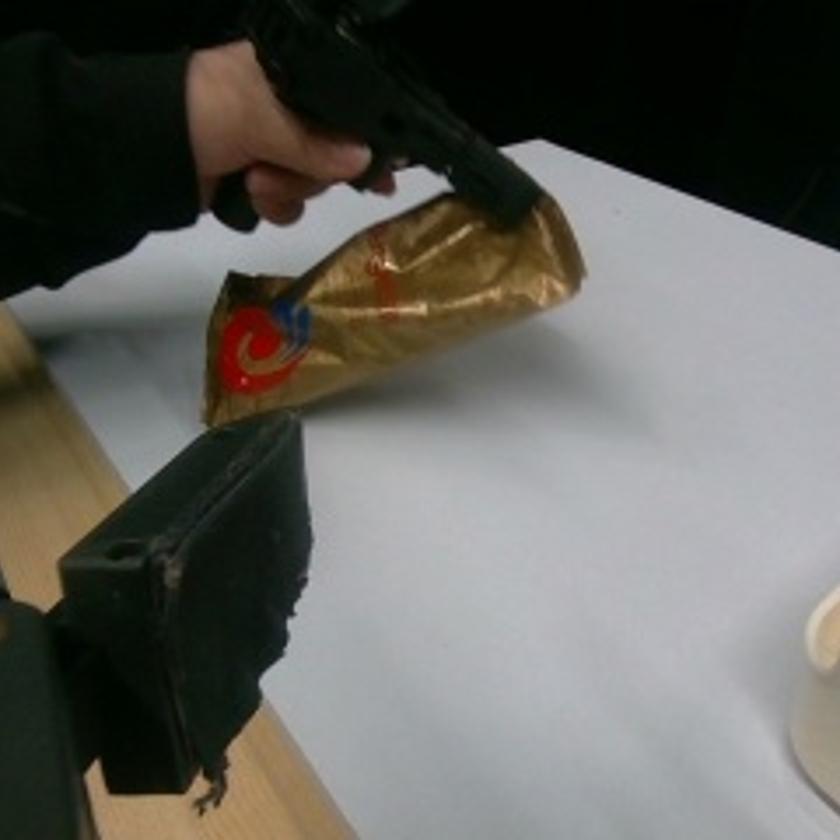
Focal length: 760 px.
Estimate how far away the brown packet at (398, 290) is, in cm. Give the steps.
Real size ≈ 18.4 cm
Endpoints: (208, 361), (569, 227)
Size in the image = √((569 − 208)² + (361 − 227)²) = 385 px
Distance = focal length × real size / size in the image = 760 × 18.4 / 385 = 36.3 cm
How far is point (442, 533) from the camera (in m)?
0.316
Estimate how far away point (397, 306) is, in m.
0.346
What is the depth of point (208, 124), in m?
0.323
